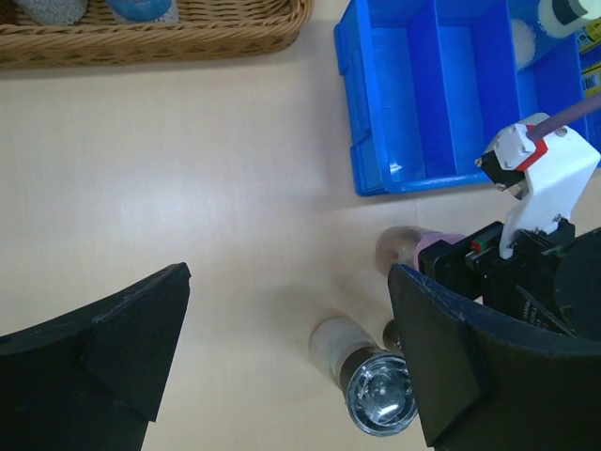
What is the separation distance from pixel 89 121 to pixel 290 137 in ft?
0.64

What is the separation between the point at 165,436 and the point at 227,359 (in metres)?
0.10

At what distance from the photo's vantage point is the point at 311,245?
1.290 ft

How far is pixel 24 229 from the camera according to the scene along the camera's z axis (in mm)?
338

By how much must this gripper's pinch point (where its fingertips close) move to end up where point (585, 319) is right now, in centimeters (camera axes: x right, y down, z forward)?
(12.7, 2.2, 0.6)

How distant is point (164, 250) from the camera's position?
0.36 m

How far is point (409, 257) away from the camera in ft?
1.14

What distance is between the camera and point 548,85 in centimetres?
42.7

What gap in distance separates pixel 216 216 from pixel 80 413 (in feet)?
0.99

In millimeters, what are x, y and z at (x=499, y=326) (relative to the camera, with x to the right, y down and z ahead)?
(44, 21, 81)

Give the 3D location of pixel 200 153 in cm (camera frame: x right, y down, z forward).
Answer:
(-10.4, -7.8, 37.0)

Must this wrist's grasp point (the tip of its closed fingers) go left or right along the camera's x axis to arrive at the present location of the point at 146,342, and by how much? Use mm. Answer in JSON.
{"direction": "left", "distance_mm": 42}

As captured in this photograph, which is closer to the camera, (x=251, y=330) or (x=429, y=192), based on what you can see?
(x=251, y=330)

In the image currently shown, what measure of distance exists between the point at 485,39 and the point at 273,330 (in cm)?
39.6

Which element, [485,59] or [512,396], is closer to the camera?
[512,396]

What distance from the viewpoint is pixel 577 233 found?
0.46m

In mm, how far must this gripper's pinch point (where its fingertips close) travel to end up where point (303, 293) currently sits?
248

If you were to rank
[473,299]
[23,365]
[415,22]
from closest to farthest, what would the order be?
[23,365], [473,299], [415,22]

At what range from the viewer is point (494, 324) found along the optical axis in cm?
8.3

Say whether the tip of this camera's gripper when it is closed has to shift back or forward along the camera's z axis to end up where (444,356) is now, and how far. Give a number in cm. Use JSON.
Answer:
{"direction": "back", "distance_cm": 5.5}

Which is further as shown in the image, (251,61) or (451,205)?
(451,205)

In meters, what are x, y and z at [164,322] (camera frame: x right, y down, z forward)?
(-0.047, 0.031, 0.125)

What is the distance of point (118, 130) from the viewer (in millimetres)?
354

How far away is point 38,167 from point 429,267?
13.98 inches

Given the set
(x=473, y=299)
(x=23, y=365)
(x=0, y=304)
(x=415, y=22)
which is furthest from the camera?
(x=415, y=22)

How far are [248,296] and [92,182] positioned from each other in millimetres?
187

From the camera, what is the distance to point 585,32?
41.1 cm
